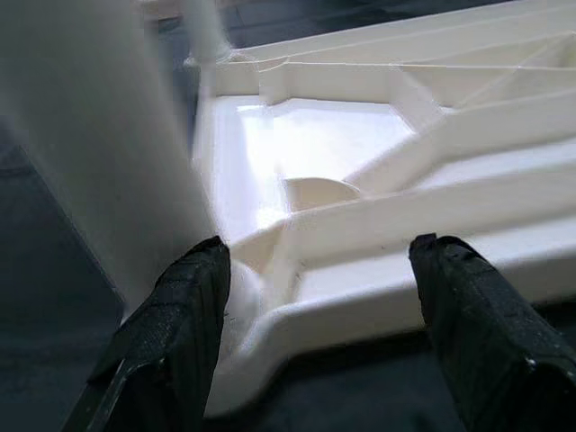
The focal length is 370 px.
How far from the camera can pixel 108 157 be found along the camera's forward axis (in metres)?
0.082

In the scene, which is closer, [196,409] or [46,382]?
[196,409]

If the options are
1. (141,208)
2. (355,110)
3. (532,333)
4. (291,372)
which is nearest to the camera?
(532,333)

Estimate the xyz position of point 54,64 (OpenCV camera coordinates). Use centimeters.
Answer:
(-4.6, -2.9, 7.1)

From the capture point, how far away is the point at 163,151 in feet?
0.295

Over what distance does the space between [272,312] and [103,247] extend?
0.196ft

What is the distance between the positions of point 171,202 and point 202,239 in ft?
0.051

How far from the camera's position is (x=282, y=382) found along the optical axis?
0.438 feet

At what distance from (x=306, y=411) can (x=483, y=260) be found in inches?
3.35

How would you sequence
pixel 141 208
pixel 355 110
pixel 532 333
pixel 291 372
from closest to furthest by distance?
pixel 532 333
pixel 141 208
pixel 291 372
pixel 355 110

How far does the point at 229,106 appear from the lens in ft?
1.038

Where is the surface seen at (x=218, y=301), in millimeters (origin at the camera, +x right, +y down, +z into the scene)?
(-17, 22, 88)

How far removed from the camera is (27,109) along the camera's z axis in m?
0.074

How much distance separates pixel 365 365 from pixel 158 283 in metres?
0.091

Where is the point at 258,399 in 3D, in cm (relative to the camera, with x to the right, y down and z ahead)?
(-1.1, 6.9, 13.0)

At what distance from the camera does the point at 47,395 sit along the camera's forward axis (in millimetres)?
152

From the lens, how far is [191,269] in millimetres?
83

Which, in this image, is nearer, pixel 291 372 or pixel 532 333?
pixel 532 333

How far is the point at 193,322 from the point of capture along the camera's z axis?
0.070 metres

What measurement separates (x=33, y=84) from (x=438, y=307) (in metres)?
0.097

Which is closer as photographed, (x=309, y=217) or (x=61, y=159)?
(x=61, y=159)

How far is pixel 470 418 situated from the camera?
0.069 metres

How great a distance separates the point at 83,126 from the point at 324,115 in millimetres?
222
